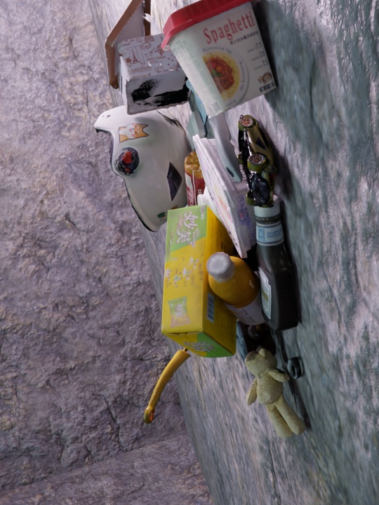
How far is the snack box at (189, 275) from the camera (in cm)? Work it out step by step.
Edge pixels: (199, 205), (199, 356)
Real span ≈ 24.2 cm
Span in pixels = 356 - 205 = 151 px
Focal length ≈ 640 px
Depth = focal length × real span / span in pixels = 640 × 24.2 / 151 = 102.6 cm
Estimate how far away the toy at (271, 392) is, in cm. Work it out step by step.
Edge pixels: (254, 350), (284, 438)
Real span ≈ 15.1 cm
Span in pixels = √((284 - 254)² + (438 - 350)²) = 93 px
Depth = focal length × real span / span in pixels = 640 × 15.1 / 93 = 103.9 cm
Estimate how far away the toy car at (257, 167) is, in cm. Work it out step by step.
Edge pixels: (248, 114), (264, 207)
Real span ≈ 12.6 cm
Span in pixels = √((264 - 248)² + (207 - 114)²) = 94 px
Depth = focal length × real span / span in pixels = 640 × 12.6 / 94 = 85.8 cm
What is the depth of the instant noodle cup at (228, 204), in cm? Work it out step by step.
Edge pixels: (193, 136), (247, 256)
Real span ≈ 19.6 cm
Span in pixels = √((247 - 193)² + (256 - 136)²) = 132 px
Depth = focal length × real span / span in pixels = 640 × 19.6 / 132 = 95.0 cm
